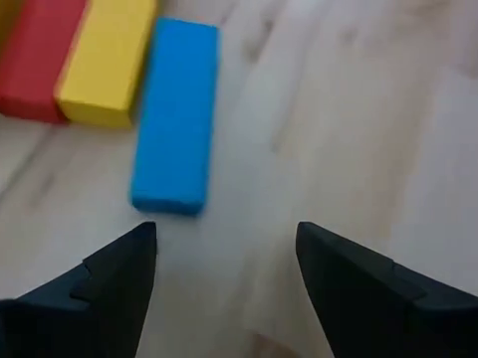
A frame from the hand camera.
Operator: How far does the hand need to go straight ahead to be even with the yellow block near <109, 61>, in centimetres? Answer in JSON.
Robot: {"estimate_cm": 2.5}
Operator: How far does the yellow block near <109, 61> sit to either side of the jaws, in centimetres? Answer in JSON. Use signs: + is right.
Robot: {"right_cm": -4.2}
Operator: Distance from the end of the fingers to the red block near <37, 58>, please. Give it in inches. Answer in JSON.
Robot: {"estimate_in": 3.6}
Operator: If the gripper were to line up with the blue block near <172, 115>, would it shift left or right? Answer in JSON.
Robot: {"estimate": "left"}
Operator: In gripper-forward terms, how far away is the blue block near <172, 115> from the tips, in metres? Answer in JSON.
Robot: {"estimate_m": 0.015}
